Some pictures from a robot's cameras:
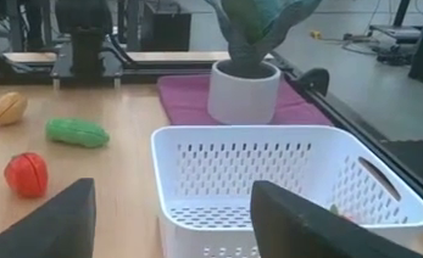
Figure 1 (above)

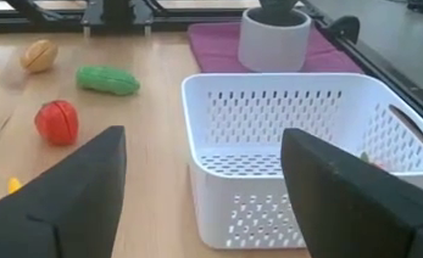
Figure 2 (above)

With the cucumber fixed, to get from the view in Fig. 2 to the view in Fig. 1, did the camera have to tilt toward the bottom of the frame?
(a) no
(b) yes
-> a
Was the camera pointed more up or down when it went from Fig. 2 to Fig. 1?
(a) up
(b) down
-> a
